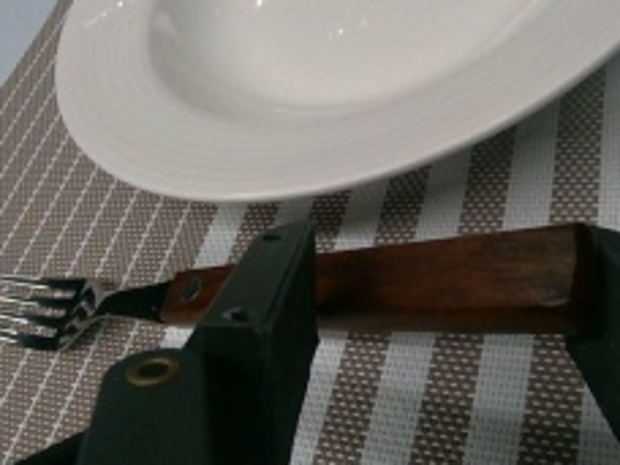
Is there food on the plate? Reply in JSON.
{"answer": "no"}
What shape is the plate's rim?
Rounded, curved
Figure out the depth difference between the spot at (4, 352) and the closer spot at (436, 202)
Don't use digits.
Four centimetres
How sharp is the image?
The image is somewhat soft and grainy.
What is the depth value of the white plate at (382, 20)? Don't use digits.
Twenty centimetres
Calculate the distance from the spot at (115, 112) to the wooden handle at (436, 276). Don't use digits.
Thirteen centimetres
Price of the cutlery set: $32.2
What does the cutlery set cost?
The cutlery set costs $32.2.
